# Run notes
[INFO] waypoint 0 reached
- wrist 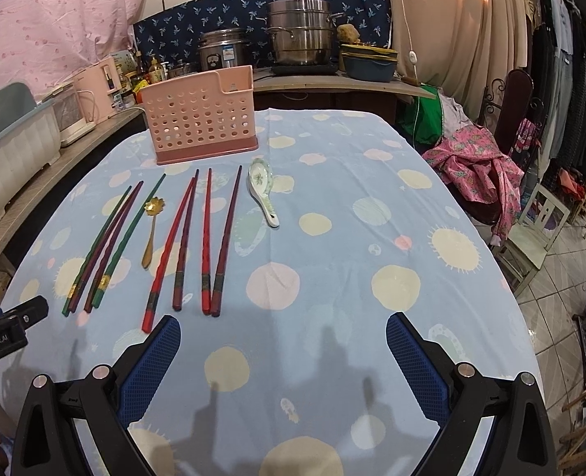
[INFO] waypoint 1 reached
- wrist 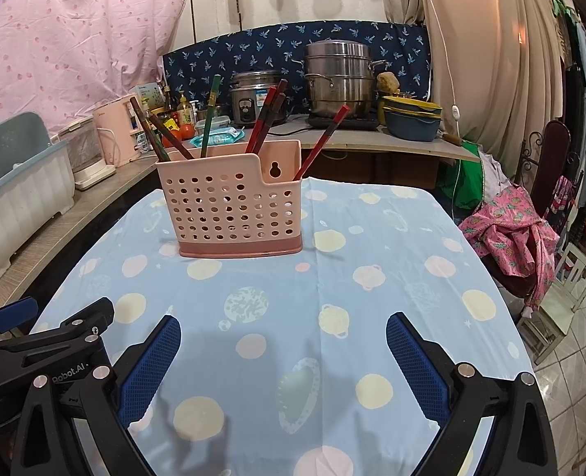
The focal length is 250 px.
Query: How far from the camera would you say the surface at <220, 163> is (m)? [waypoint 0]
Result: 0.379 m
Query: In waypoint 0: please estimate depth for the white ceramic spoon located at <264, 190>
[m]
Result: 0.312 m
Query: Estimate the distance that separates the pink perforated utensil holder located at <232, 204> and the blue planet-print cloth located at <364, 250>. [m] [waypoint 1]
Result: 0.191 m
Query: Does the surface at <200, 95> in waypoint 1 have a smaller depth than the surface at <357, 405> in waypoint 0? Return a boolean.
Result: false
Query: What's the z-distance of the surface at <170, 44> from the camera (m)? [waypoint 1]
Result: 1.059 m
